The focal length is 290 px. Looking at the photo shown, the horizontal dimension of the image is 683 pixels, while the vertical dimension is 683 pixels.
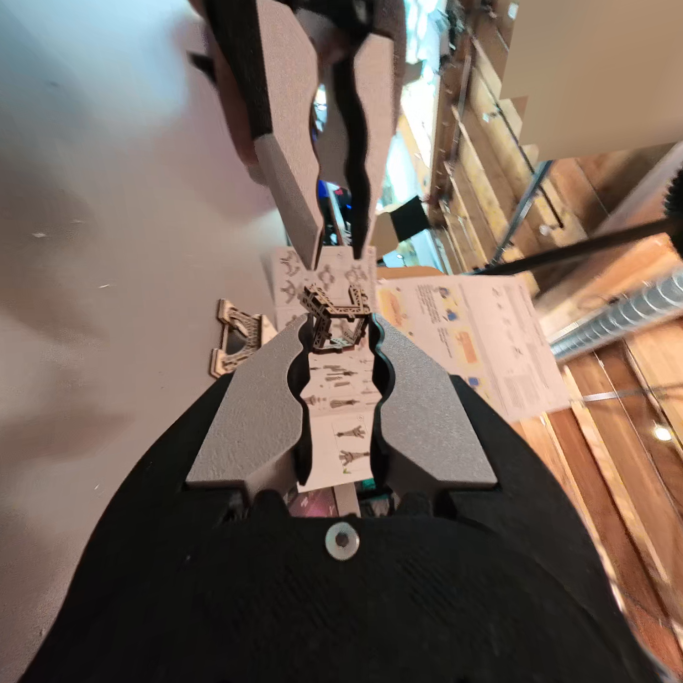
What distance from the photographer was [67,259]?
0.481 ft

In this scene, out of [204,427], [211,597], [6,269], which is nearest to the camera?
[211,597]

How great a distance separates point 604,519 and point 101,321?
6358 millimetres

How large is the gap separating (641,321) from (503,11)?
453.1 cm

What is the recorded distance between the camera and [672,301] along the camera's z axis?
71.12 inches

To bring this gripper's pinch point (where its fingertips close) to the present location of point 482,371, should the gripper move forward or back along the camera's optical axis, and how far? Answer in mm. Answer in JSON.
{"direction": "forward", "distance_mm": 351}

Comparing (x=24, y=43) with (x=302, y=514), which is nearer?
(x=24, y=43)

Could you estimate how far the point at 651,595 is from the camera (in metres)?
3.928

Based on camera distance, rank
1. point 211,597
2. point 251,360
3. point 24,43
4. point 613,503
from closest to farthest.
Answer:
point 211,597 → point 251,360 → point 24,43 → point 613,503

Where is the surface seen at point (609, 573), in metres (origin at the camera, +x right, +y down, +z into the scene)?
(3.860, 3.352, 4.132)

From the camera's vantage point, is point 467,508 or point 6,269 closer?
point 467,508

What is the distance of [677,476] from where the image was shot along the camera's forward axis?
3.078 metres

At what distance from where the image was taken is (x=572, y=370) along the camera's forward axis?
380.4 cm

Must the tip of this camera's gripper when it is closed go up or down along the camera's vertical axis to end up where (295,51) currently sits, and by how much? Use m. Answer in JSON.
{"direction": "up", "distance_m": 0.100}

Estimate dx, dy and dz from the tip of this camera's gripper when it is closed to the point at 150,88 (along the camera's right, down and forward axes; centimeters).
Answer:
(-17.2, -21.3, 10.6)

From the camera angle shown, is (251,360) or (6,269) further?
(6,269)

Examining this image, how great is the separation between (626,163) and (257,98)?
13.387ft

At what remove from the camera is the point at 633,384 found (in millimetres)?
3319

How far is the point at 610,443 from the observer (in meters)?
3.525

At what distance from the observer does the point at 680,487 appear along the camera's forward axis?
3.089 m

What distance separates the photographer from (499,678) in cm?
3.7

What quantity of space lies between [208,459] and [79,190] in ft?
0.623

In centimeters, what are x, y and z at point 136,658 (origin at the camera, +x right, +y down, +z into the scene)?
(-2.7, 4.2, 3.8)

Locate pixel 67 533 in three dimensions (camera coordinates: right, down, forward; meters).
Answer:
(-0.113, 0.079, 0.117)

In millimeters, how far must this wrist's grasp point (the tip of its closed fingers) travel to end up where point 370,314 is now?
21

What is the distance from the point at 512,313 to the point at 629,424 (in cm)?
444.8

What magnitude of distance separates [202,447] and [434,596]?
0.183 feet
